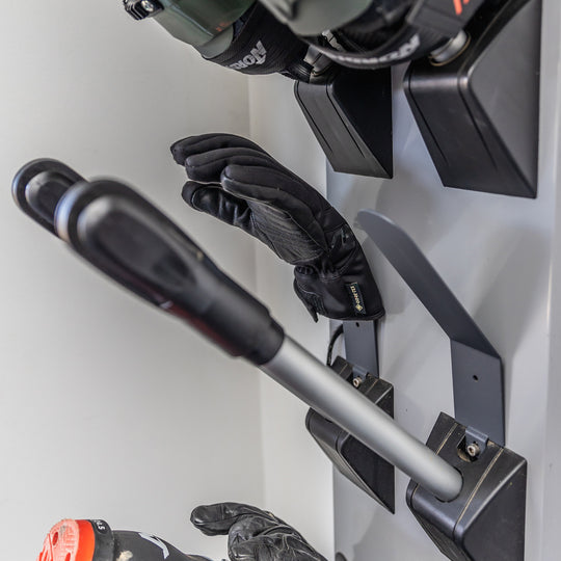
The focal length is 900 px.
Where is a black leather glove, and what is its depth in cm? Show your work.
Position in the image: (282, 221)
Edge pixels: (186, 138), (383, 313)
Span in pixels = √((383 − 186)² + (313 − 138)²) = 264 px
Real span ≈ 25.0 cm
Distance = focal length × real span / span in pixels = 900 × 25.0 / 264 = 85.2 cm
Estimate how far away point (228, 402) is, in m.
1.211
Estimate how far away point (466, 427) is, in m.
0.812
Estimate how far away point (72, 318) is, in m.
1.053
